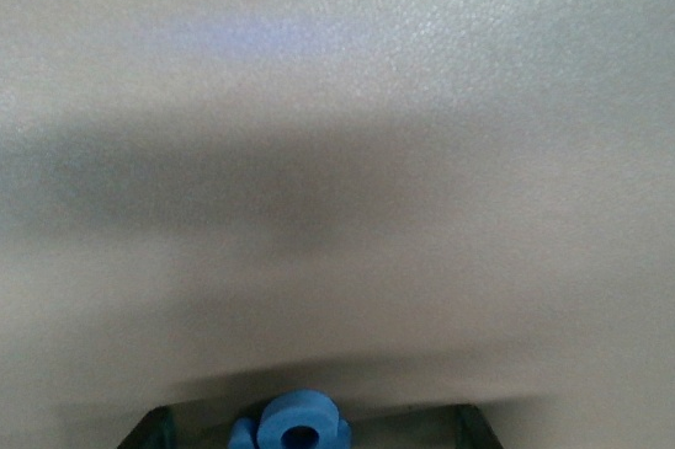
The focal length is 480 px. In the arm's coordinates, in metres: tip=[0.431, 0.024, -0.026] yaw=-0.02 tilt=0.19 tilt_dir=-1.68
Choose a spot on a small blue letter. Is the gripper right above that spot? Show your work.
Small blue letter: pixel (290, 438)
Where the gripper would land: (316, 415)
Gap right in the image ≈ -0.006 m
Gap up in the image ≈ 0.008 m (measured in the arm's xy plane; from this camera angle, the point appears below the landing spot)
Image right, in the arm's axes = (cos(yaw), sin(yaw)) = (cos(-0.02), sin(-0.02)) = (1.000, -0.020)
Image up, in the arm's axes = (-sin(yaw), cos(yaw)) = (0.020, 1.000)
Move = gap right × image right + gap up × image up = -0.006 × (1.000, -0.020) + 0.008 × (0.020, 1.000) = (-0.006, 0.008) m
Target = tip + move = (0.431, 0.024) + (-0.006, 0.008) = (0.425, 0.032) m
Distance to move = √((-0.006)² + 0.008²) = 0.010 m
Lined up (within 0.02 m)? 0.010 < 0.02, so yes
